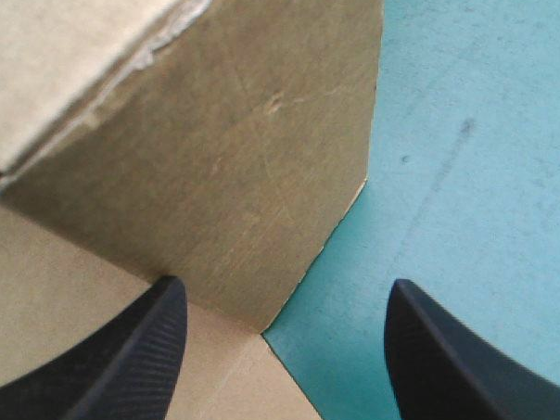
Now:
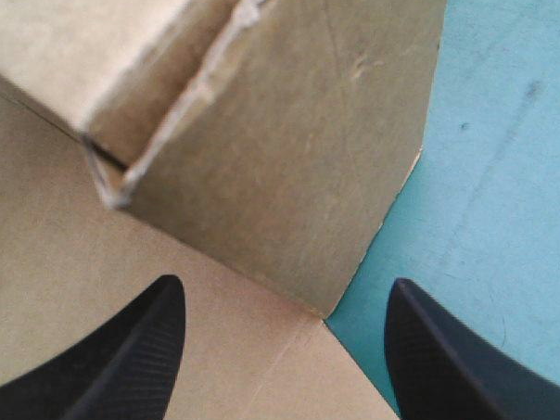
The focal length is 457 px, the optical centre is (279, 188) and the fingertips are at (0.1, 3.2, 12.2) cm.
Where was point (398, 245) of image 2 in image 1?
[341, 270]
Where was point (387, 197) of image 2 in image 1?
[325, 221]
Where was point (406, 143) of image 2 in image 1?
[344, 172]
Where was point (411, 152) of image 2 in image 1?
[352, 181]
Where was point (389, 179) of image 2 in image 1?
[327, 205]
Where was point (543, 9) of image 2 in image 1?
[478, 53]
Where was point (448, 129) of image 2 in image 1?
[390, 161]
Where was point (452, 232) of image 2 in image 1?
[393, 259]
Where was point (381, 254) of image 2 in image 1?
[324, 278]
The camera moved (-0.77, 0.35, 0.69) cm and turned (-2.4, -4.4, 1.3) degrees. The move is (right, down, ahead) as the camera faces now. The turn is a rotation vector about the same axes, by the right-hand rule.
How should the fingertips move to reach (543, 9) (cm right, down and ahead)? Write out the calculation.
Match in image 1: (478, 53)
Lens distortion: small
With the camera's turn undone = (478, 53) rotated by (2.4, 4.4, -1.3) degrees = (521, 21)
Parallax in x = 521 - 543 = -22 px
Pixels from centre = 521 - 279 = 242 px
Depth = (focal length * move right - pixels from centre * move ahead) / parallax = (457 * (-0.77) - 242 * 0.69) / (-22) = (-351.89 - 166.98) / (-22) = -518.87 / (-22) = 23.6 cm
Right of the camera: about 13.5 cm
Down from the camera: about -9.1 cm
Offset = (right, down, depth) - fingertips = (13.5, -9.1, 23.6) - (0.1, 3.2, 12.2) = (13.4, -12.3, 11.4) cm
Would closing now pinch that exact spot? no
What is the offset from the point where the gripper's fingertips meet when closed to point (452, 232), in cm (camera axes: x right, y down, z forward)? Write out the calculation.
Match in image 1: (393, 259)
Lens distortion: small
With the camera's turn undone = (393, 259) rotated by (2.4, 4.4, -1.3) degrees = (432, 238)
Parallax in x = 432 - 452 = -20 px
Pixels from centre = 432 - 279 = 153 px
Depth = (focal length * move right - pixels from centre * move ahead) / parallax = (457 * (-0.77) - 153 * 0.69) / (-20) = (-351.89 - 105.57) / (-20) = -457.46 / (-20) = 22.9 cm
Right of the camera = (x - centre x) * depth / focal length = (452 - 279) * 22.9 / 457 = 8.7 cm
Down from the camera = (y - centre y) * depth / focal length = (232 - 188) * 22.9 / 457 = 2.2 cm
Offset = (right, down, depth) - fingertips = (8.7, 2.2, 22.9) - (0.1, 3.2, 12.2) = (8.6, -1.0, 10.7) cm
Would closing now pinch that exact spot? no
